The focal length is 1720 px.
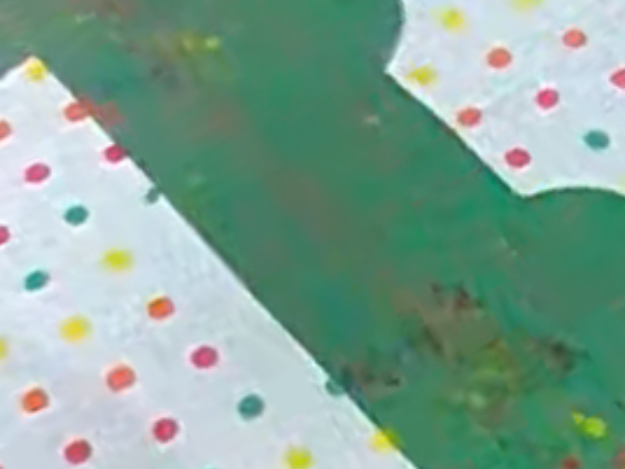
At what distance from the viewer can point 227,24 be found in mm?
727

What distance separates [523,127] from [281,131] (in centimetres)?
9.7

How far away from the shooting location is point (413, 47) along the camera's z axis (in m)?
0.71

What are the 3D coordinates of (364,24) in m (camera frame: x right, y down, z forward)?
(0.022, -0.088, 0.722)

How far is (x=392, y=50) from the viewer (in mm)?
707

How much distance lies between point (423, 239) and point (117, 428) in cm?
13.5

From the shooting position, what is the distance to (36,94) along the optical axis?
727mm

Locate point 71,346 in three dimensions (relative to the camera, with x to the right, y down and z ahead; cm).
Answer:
(-9.0, 4.2, 65.3)

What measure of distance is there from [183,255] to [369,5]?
0.14 metres

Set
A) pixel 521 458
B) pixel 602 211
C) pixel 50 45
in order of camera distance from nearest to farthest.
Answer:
pixel 521 458 < pixel 602 211 < pixel 50 45

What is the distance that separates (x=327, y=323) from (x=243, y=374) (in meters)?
0.04

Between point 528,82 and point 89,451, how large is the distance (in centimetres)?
22.8

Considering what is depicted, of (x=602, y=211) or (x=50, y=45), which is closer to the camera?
(x=602, y=211)

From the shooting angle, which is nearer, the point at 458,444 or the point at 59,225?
the point at 458,444

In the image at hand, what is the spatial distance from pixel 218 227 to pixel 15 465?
0.395 ft

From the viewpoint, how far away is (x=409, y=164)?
0.68 metres

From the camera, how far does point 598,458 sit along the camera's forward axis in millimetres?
594

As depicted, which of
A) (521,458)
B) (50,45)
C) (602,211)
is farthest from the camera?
(50,45)

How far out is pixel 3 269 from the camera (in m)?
0.68

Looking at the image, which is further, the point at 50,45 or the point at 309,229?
the point at 50,45

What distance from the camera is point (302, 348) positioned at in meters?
0.64

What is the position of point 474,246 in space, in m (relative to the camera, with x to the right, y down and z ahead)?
(0.062, 0.004, 0.654)

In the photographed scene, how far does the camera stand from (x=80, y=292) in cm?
66.6
